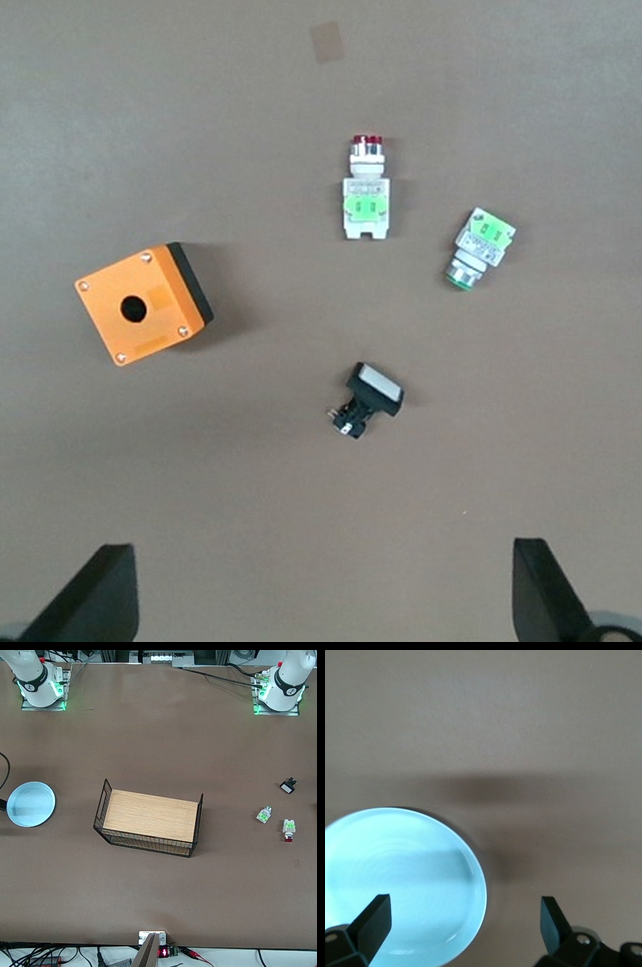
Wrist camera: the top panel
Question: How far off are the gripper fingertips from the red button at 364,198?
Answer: about 38.3 centimeters

